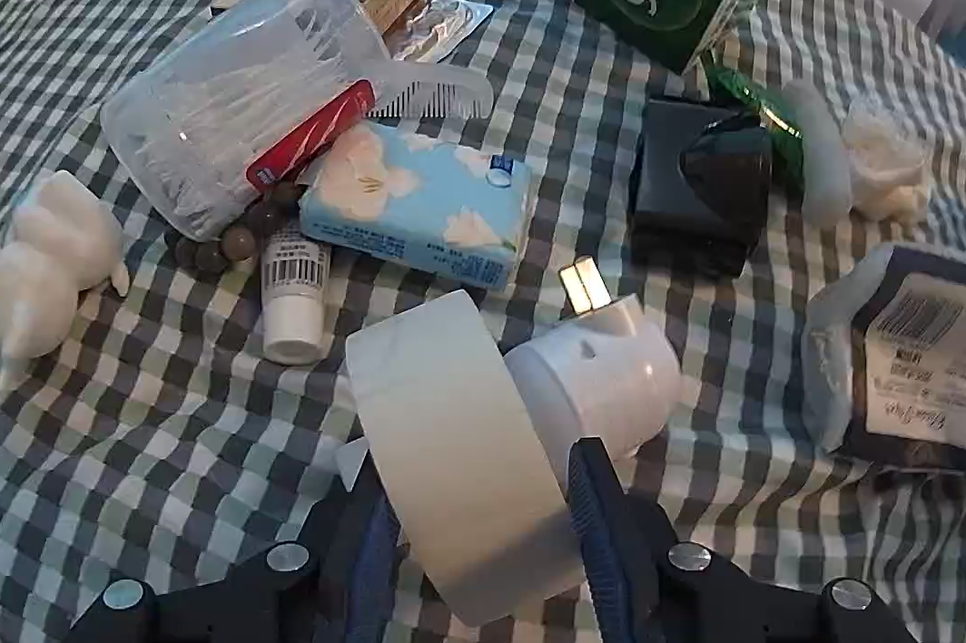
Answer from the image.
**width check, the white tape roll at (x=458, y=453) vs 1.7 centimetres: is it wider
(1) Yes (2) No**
1

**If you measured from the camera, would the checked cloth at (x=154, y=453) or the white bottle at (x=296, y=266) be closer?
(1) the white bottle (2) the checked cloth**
2

